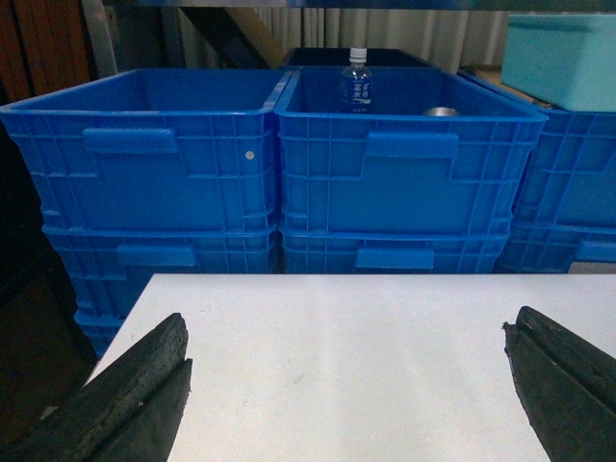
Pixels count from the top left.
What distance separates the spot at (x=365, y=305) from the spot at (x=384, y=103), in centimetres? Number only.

52.4

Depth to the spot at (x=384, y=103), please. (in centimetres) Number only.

83.8

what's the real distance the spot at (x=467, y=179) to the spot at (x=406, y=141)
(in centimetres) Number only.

10.1

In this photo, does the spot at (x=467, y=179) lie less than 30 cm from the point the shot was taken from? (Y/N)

N

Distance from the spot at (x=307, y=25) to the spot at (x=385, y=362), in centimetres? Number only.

172.9

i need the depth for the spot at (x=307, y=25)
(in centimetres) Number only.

174.3

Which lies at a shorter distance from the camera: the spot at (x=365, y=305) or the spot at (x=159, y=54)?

spot at (x=365, y=305)

